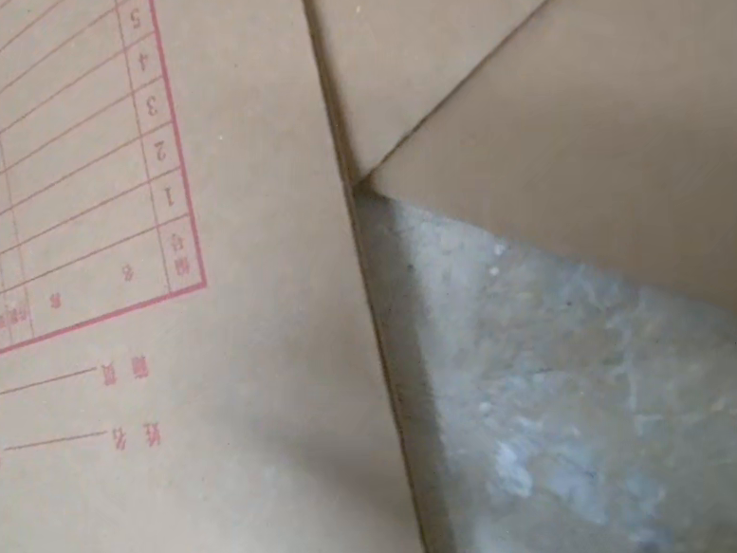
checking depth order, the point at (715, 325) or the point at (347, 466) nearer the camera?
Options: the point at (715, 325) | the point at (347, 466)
the point at (715, 325)
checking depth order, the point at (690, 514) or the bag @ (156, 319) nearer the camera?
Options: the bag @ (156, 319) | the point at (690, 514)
the point at (690, 514)
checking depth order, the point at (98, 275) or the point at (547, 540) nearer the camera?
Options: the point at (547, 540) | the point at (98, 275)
the point at (547, 540)
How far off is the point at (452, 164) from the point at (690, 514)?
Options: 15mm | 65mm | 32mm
65mm
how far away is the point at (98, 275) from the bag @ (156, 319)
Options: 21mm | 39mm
21mm
